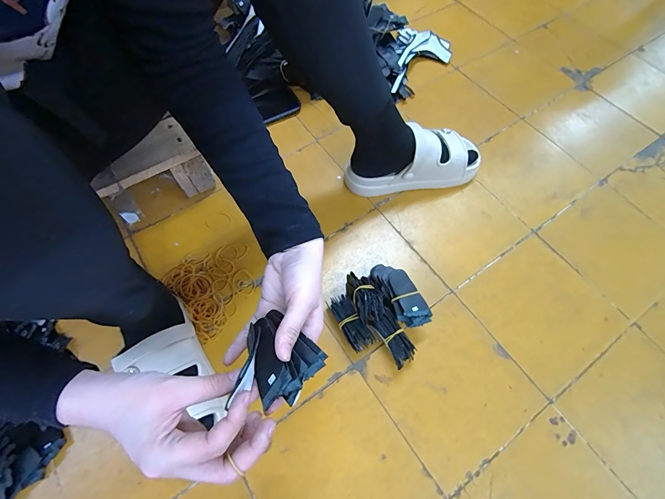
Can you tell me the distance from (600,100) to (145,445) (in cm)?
96.2

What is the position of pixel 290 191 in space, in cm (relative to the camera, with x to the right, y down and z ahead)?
(-4.3, -6.0, 34.2)

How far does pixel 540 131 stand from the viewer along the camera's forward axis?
688 mm

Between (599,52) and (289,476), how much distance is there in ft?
3.49

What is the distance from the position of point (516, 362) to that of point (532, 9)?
89.2 centimetres

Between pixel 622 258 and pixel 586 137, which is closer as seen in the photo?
pixel 622 258

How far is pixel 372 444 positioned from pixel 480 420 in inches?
6.02

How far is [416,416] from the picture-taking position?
461mm

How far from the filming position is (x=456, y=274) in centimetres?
55.5

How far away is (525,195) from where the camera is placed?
0.62 metres

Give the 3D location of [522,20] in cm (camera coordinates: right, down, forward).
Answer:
(48.2, -58.0, 84.0)

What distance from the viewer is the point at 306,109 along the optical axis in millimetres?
718

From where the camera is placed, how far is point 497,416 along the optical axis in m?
0.46

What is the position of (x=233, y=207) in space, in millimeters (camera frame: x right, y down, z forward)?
(-183, -78, 615)

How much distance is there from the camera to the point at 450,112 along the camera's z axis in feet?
2.36

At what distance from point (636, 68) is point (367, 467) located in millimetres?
979

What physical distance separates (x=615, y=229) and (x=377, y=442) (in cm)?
54.8

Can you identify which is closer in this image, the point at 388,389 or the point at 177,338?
the point at 177,338

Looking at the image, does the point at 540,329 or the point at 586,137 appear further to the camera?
the point at 586,137

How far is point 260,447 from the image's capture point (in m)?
0.25

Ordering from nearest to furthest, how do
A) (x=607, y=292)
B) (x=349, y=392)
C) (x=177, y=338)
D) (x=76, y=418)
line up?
(x=76, y=418) < (x=177, y=338) < (x=349, y=392) < (x=607, y=292)

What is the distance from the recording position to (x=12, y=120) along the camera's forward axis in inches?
8.03

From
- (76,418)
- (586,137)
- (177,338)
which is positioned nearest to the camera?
(76,418)
